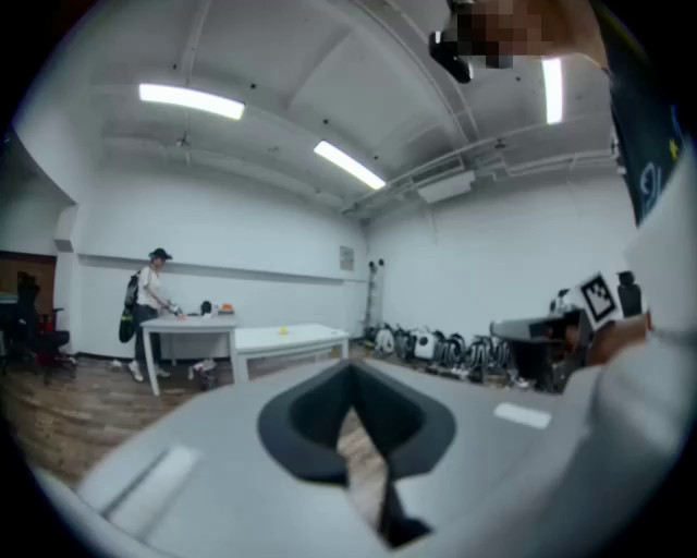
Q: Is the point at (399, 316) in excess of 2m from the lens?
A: Yes
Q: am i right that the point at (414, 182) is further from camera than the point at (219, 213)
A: Yes
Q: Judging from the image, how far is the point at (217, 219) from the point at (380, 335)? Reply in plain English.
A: The direct distance between the point at (217, 219) and the point at (380, 335) works out to 3.38m.
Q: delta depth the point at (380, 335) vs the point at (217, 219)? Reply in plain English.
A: Compared with the point at (217, 219), the point at (380, 335) is farther from the lens by 0.89m.
